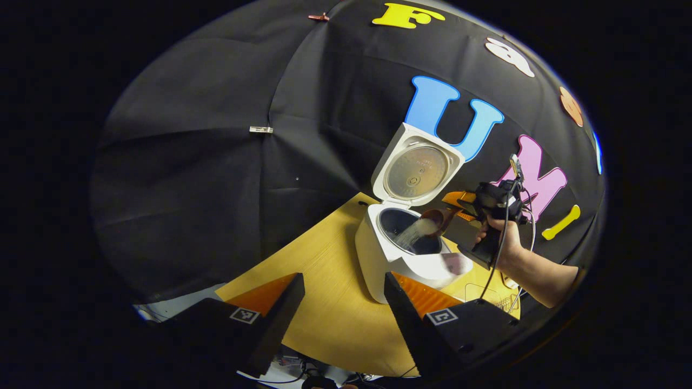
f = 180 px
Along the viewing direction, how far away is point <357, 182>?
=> ~85.5 cm
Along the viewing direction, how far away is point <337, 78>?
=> ~53.5 cm
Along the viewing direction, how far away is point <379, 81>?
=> ~48.3 cm
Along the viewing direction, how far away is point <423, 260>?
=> ~28.4 cm
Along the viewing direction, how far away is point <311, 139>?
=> ~70.1 cm
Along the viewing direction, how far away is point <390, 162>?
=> ~42.1 cm
